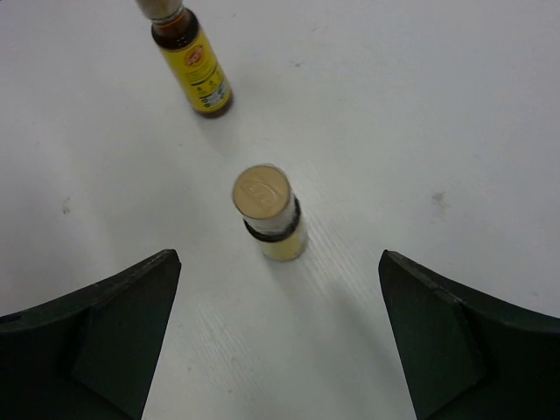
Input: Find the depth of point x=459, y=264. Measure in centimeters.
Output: 29.2 centimeters
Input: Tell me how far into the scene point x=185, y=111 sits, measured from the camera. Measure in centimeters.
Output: 34.9 centimeters
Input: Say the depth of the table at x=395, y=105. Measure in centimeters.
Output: 33.0 centimeters
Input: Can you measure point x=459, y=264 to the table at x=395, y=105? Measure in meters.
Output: 0.158 meters
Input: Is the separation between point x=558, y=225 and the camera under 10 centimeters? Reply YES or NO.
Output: NO
